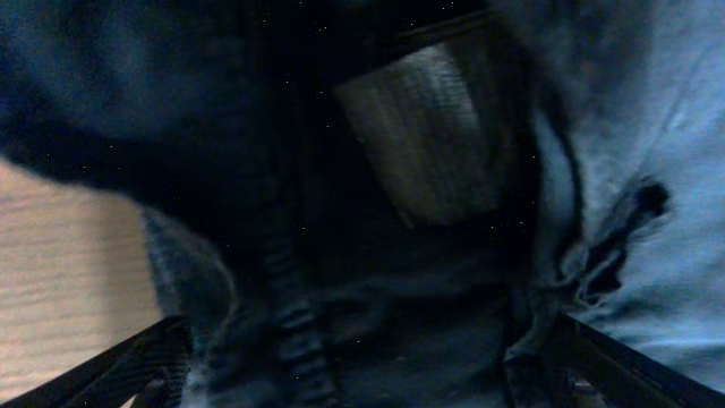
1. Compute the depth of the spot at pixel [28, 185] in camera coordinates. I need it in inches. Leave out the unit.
3.7
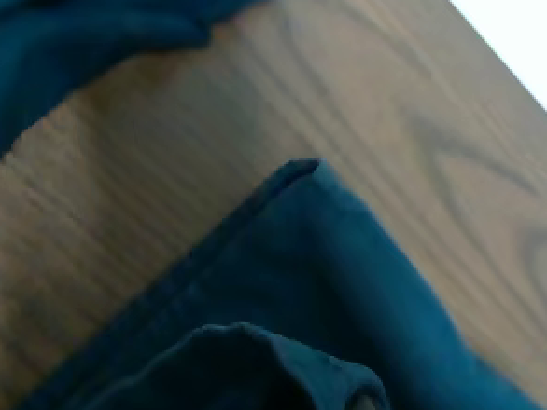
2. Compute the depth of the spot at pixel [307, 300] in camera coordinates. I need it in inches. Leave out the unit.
10.0
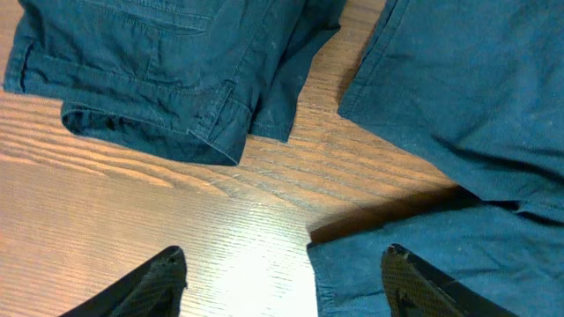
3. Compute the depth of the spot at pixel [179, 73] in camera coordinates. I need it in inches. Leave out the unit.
10.8
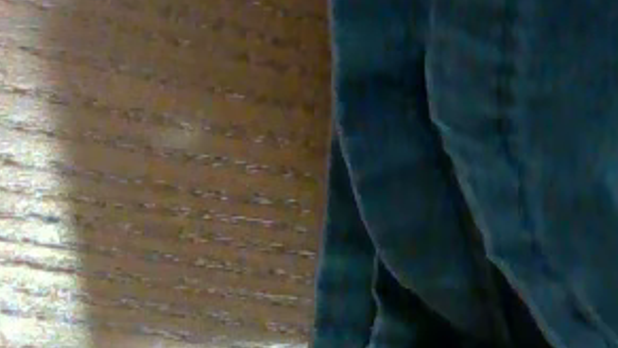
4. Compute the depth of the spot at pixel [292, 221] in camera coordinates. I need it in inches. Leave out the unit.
3.8
